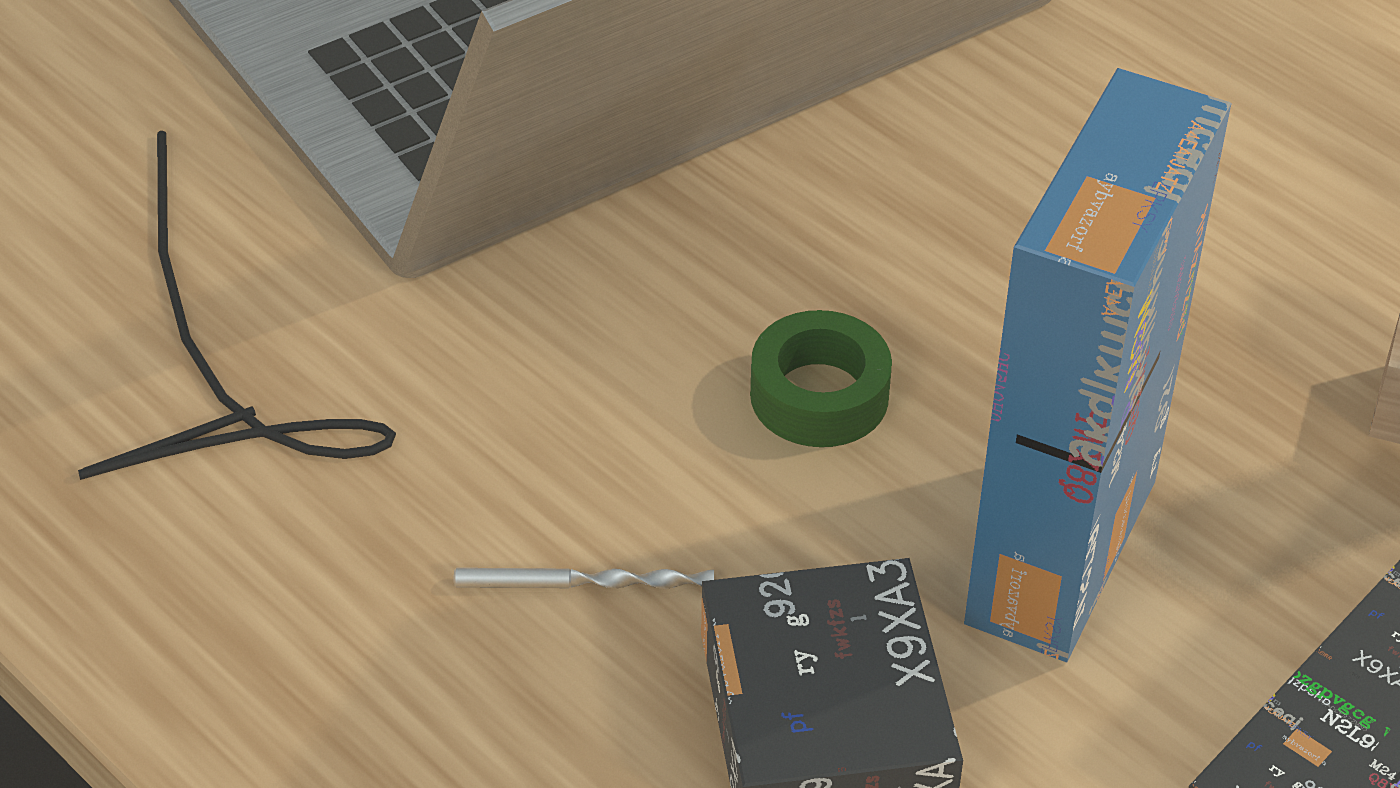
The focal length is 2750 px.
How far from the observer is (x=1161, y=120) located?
0.850 metres

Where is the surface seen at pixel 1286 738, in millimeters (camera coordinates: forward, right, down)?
(879, 187, 110)

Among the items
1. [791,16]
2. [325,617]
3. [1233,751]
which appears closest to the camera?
[1233,751]

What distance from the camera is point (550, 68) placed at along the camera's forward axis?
0.927m

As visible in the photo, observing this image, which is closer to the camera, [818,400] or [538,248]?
[818,400]

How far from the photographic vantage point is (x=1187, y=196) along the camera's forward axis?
0.838 metres

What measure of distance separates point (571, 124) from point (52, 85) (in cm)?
26.2

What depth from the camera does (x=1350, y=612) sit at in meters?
0.916

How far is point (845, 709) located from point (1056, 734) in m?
0.079

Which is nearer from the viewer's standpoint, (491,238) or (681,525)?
(681,525)

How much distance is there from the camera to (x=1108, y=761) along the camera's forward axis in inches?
35.70

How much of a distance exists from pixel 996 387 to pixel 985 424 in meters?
0.153

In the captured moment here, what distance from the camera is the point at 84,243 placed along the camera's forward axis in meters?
1.068

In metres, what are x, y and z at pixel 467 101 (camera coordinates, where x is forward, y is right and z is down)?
(0.914, -0.077, -0.097)

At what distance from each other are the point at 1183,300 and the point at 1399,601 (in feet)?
0.412

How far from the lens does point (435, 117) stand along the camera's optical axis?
1.100 meters

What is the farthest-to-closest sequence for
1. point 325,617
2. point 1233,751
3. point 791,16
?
point 791,16 → point 325,617 → point 1233,751

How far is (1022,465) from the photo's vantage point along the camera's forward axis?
87.6 cm

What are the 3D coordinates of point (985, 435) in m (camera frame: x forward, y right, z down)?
(1.005, 0.104, 0.015)

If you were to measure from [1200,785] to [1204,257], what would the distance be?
271 mm

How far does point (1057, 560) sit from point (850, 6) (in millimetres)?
250

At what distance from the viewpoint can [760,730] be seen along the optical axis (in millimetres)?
876
